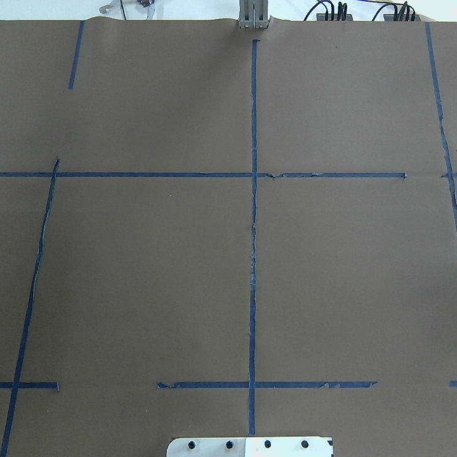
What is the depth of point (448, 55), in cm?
101.1
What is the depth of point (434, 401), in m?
0.750
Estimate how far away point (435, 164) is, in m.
0.908
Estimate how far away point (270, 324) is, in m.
0.794
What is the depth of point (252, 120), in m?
0.943
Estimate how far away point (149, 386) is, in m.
0.756
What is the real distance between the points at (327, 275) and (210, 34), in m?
0.625
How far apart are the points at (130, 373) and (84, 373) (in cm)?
8.0
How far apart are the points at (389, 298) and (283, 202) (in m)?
0.272
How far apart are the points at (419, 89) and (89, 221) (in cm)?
75.5
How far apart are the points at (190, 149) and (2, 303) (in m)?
0.459
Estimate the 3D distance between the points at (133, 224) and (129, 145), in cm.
18.1
